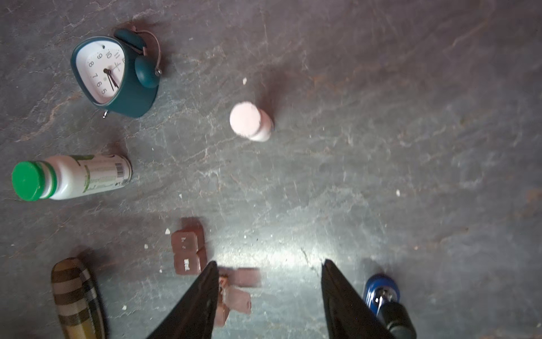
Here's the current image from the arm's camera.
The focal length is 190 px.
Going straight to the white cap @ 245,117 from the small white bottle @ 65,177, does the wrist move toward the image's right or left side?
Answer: right
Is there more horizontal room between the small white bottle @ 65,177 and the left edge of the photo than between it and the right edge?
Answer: no
